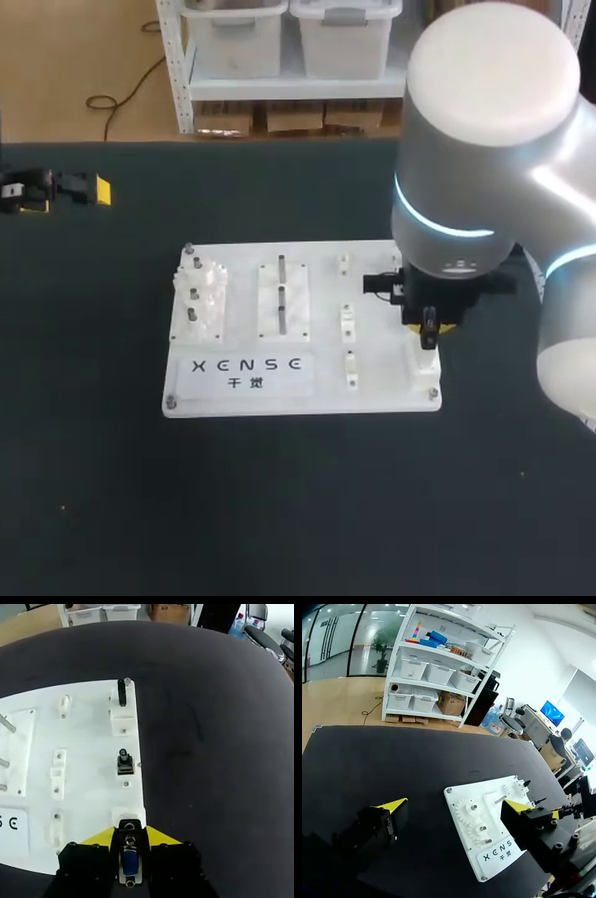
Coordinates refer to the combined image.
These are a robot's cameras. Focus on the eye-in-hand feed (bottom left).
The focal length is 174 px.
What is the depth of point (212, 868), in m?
0.171
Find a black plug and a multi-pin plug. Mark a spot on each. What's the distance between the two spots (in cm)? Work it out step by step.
Black plug: at (124, 762), depth ≈ 16.6 cm
Multi-pin plug: at (129, 863), depth ≈ 8.7 cm
Gap across the image ≈ 6.0 cm
Depth gap = 16.6 - 8.7 = 7.9 cm
Total distance = √(gap across the image² + depth gap²) = √(6.0² + 7.9²) = 9.9 cm
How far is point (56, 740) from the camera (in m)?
0.196
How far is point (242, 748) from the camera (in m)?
0.217
